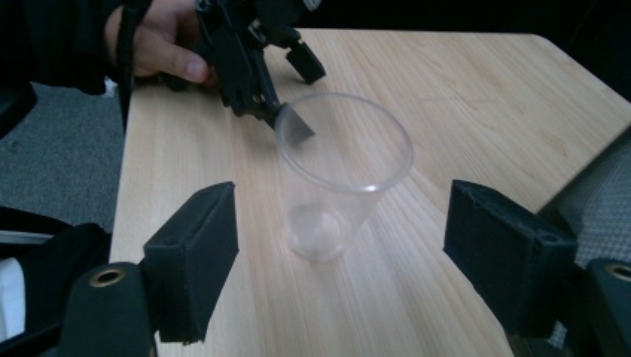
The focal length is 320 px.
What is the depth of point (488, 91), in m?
0.393
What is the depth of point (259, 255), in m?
0.217
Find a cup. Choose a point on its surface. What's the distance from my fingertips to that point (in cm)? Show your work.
Where the fingertips would meet: pixel (340, 197), depth ~ 11.2 cm
Cup: pixel (343, 139), depth ~ 19.7 cm
Forward = object depth - fingertip depth = 19.7 - 11.2 = 8.5 cm
Right of the fingertips ~ 0.8 cm
Down from the fingertips ~ -3.0 cm
Straight-line distance = sqrt(forward**2 + right**2 + down**2) = sqrt(8.5**2 + 0.8**2 + (-3.0)**2) = 9.0 cm
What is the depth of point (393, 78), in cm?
37.9
